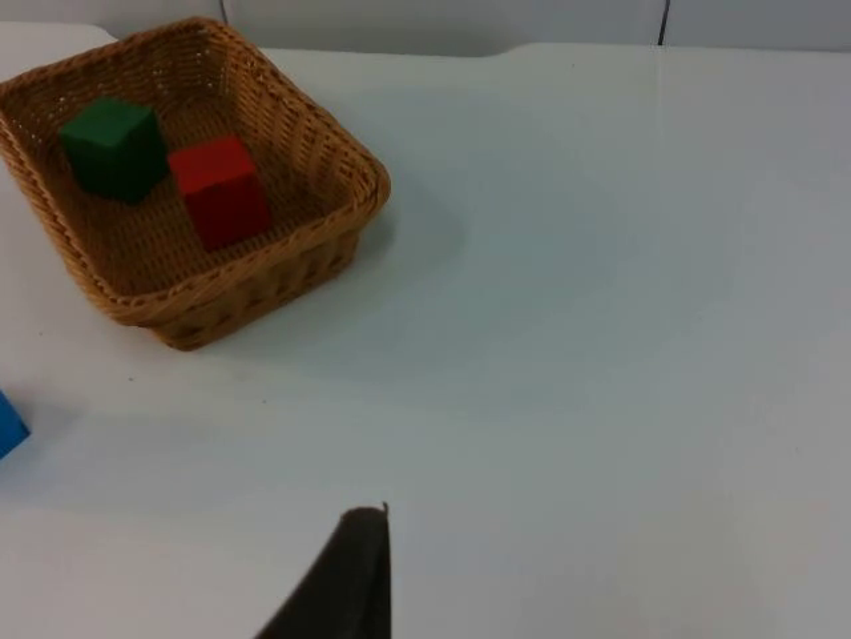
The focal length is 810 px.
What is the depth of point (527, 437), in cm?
45.9
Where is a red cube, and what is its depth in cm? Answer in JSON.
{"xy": [220, 189], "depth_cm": 52.3}
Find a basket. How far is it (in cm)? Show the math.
Position in the image: (251, 286)
Edges: (52, 243), (312, 101)
Size in the image = sqrt((312 - 52)^2 + (243 - 101)^2) = 296 px
Actual size ≈ 19.7 cm
Depth = focal length * actual size / size in the image = 810 * 19.7 / 296 = 53.9 cm
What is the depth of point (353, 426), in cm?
46.9
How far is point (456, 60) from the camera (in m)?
0.717
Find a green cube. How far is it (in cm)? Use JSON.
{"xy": [112, 147], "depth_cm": 55.2}
